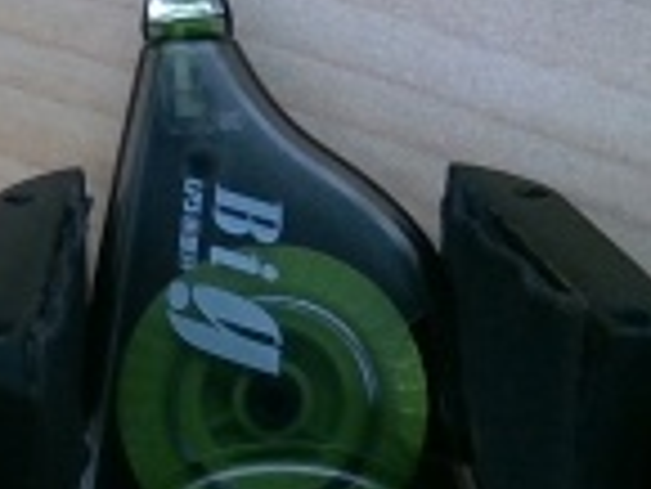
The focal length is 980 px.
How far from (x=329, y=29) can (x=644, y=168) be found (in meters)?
0.041

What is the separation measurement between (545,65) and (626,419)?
0.194 feet

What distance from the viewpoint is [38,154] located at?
0.112m

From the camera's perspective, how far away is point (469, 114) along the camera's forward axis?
0.120 metres

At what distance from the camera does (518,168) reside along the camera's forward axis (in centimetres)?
12.1

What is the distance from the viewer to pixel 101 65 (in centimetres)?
11.3

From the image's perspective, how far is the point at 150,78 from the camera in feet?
0.283

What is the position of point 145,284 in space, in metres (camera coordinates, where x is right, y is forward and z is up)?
(-0.016, 0.083, -0.003)

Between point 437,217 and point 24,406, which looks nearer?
point 24,406

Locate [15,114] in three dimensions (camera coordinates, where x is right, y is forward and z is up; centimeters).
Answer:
(-3.7, 11.2, 1.5)

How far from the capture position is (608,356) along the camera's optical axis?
0.071 metres

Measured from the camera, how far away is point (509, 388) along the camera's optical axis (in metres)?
0.083

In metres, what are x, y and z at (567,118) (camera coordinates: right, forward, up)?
(0.028, 0.121, 0.015)

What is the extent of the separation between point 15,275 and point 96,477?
0.067ft

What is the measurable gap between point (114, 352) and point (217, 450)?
0.040 feet

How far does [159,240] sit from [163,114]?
1.1cm

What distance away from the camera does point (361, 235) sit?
8.6 centimetres

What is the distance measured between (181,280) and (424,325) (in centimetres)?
2.1

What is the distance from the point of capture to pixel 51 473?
0.238ft
